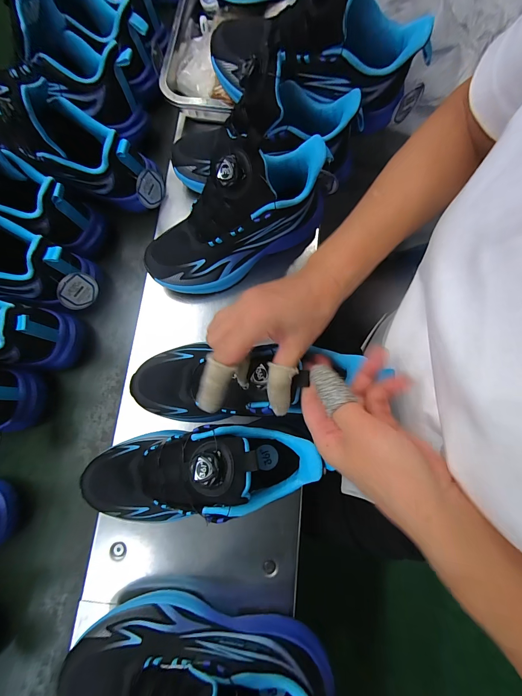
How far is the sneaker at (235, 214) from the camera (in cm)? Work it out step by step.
Opposite edges: (145, 266), (327, 160)
Real size across the line of sight ≈ 24.7 cm
Apparent size = √((327 − 145)² + (266 − 160)²) = 211 px
Focal length ≈ 290 px
Depth = focal length × real size / apparent size = 290 × 24.7 / 211 = 33.9 cm
